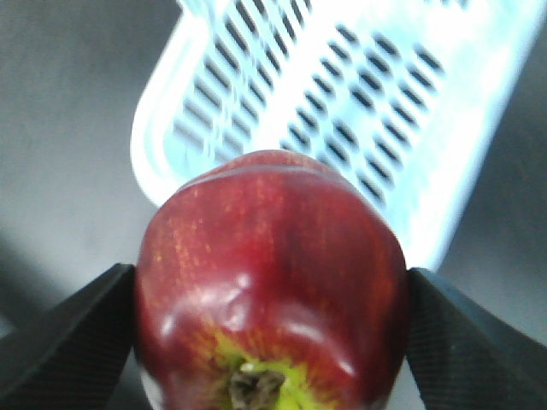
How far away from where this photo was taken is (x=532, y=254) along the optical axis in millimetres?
343

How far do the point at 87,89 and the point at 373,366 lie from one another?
48.3 centimetres

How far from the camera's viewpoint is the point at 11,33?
1.750 ft

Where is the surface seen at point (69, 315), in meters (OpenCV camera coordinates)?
(-0.041, 0.026, 0.086)

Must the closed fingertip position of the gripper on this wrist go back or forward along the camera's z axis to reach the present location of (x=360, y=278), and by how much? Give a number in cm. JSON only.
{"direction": "back", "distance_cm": 2.5}

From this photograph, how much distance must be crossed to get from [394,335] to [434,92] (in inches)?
13.12

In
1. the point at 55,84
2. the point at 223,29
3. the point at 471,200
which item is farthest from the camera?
the point at 55,84

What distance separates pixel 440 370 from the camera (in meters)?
0.099

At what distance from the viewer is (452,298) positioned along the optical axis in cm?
9.7

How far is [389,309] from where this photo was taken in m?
0.100

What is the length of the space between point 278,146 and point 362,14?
0.501 ft

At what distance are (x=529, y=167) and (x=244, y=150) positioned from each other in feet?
0.792

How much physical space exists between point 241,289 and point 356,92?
0.349 m

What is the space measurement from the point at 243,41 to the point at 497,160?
9.25 inches

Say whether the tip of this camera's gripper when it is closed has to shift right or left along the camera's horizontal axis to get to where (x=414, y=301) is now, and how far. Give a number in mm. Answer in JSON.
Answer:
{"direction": "right", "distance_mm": 37}

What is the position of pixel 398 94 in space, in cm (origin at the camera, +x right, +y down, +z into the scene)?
(11.7, -8.9, 39.6)

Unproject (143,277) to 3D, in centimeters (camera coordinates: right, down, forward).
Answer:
(-3.1, 2.1, 10.2)

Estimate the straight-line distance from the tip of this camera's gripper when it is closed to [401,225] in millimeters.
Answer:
199

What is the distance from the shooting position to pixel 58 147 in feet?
1.570

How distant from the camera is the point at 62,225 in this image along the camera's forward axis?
17.92 inches

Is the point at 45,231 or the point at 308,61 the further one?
the point at 45,231

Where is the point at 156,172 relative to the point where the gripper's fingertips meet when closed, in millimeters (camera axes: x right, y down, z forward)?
(-75, -41, 154)

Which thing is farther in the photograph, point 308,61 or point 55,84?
point 55,84

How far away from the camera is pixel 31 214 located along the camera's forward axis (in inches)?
18.40

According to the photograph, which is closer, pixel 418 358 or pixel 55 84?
pixel 418 358

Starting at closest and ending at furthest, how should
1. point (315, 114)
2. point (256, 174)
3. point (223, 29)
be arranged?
point (256, 174)
point (223, 29)
point (315, 114)

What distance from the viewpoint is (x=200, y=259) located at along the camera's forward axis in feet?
0.305
